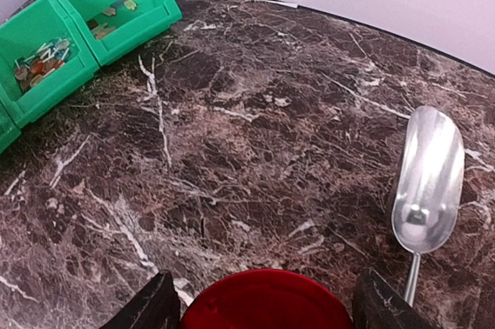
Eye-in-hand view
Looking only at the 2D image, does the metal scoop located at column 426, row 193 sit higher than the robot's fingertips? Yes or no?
yes
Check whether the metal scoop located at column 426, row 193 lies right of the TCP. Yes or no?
yes
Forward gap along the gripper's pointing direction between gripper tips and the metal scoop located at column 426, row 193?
about 9.7 centimetres
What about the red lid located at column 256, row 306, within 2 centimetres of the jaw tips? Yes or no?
yes
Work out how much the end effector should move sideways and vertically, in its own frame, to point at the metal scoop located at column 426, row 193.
11.9 centimetres to the right and 3.7 centimetres down
